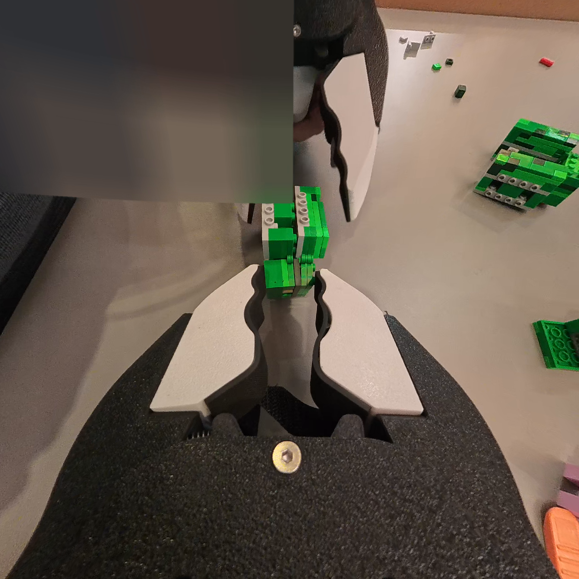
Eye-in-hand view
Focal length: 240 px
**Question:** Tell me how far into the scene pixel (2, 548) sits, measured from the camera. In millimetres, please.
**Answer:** about 120 mm

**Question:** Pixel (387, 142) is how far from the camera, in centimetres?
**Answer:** about 25.0 cm

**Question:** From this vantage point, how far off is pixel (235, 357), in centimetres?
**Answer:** about 7.5 cm

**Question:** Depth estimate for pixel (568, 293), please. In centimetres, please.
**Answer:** about 18.6 cm

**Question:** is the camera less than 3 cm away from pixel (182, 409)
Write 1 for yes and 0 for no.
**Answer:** 0

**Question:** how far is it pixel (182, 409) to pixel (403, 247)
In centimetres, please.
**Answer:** about 19.4 cm

